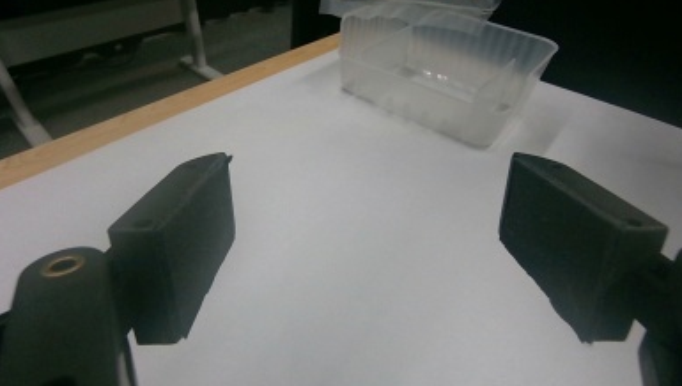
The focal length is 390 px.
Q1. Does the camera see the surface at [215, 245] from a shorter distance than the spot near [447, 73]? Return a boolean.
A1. true

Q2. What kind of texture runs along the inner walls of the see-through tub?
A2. Vertical ridges

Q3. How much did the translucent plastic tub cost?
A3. The photo can't show what the tub cost.

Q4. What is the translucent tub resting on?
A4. A white tabletop surface

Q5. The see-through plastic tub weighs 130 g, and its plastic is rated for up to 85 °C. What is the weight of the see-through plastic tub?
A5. The see-through plastic tub weighs 130 g.

